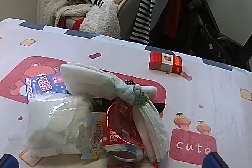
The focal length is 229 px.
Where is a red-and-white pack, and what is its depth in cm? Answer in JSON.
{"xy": [165, 63], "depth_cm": 57.6}
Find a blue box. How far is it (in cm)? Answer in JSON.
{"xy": [46, 85], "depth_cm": 44.2}
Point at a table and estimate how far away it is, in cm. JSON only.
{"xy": [241, 115], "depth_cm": 47.2}
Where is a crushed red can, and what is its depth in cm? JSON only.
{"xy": [122, 128], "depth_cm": 35.0}
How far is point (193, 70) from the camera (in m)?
0.600
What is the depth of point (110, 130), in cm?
33.2
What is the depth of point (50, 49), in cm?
63.5
